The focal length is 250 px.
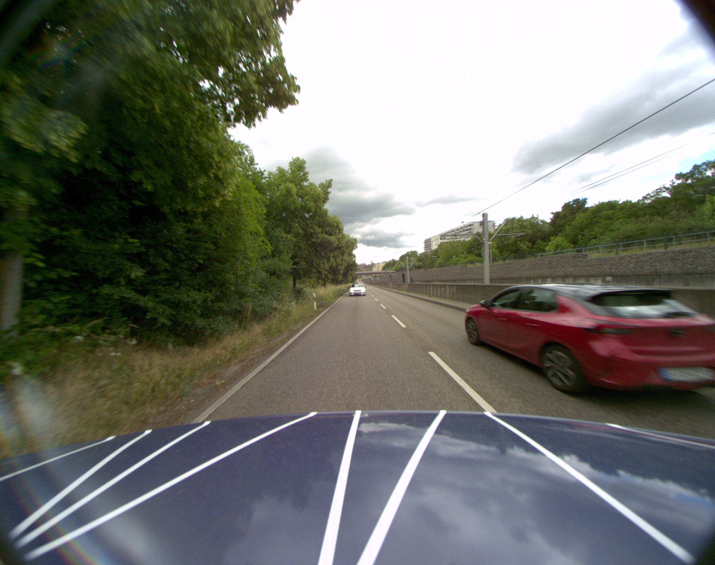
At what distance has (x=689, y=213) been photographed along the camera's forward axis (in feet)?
106

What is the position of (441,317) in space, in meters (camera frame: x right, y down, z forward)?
(3.61, 1.39, 11.01)

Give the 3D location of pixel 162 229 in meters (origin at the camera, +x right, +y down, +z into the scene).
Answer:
(-4.03, -1.13, 5.13)

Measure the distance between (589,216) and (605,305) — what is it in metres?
53.8

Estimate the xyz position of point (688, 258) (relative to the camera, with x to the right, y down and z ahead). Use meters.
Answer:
(15.22, -1.23, 11.58)

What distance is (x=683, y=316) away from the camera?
2.15m

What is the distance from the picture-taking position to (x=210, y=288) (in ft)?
21.3

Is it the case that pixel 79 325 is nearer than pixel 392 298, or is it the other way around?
pixel 79 325

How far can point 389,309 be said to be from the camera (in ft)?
46.8

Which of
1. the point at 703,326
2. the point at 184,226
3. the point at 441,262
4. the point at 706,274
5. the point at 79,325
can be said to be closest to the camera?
the point at 703,326

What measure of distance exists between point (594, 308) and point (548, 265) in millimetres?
21566

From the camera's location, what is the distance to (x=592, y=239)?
39.0 meters

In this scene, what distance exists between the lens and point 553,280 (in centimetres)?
1910

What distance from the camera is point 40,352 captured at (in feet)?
10.5

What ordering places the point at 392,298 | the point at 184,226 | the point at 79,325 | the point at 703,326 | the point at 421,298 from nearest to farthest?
the point at 703,326 < the point at 79,325 < the point at 184,226 < the point at 421,298 < the point at 392,298

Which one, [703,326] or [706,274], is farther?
[706,274]

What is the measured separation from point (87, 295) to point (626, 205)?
5326 centimetres

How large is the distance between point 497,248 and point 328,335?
53.9 metres

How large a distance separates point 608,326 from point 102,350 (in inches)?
289

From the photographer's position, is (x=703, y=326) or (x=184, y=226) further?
(x=184, y=226)

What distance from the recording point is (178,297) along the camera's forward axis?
5490mm

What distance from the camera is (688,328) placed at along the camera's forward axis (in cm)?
210

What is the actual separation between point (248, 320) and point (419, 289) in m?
19.5
